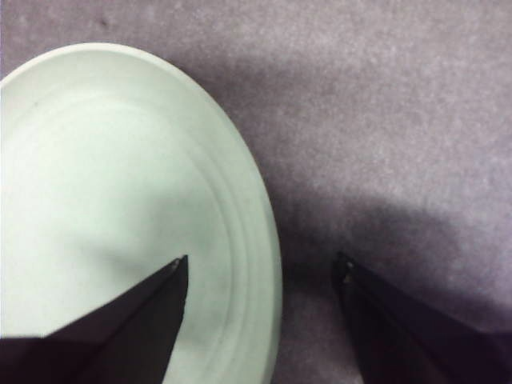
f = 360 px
Query: Quick sanity check: is the plate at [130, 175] closer than 14 cm to the end effector tips? Return a boolean.
Result: true
